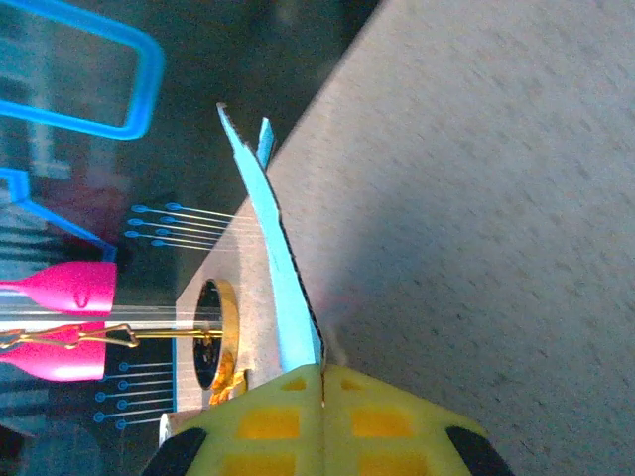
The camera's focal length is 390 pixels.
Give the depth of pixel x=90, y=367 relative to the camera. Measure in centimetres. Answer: about 54.3 centimetres
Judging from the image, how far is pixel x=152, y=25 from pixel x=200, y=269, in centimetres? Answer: about 45.4 centimetres
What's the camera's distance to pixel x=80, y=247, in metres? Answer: about 0.574 metres
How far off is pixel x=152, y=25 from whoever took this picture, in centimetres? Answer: about 29.4 centimetres
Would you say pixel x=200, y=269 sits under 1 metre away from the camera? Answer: yes
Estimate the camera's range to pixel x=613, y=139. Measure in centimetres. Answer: about 16.0 centimetres
